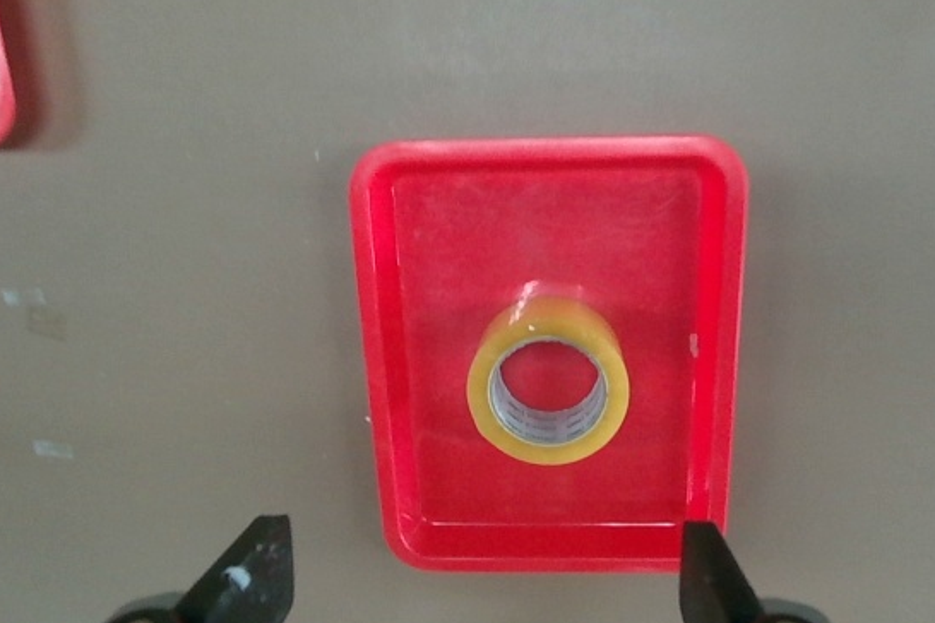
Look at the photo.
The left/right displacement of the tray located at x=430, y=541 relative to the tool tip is 7 centimeters left.
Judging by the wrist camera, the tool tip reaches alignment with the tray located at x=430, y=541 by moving down.
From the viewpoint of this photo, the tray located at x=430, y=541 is 53 centimeters away.
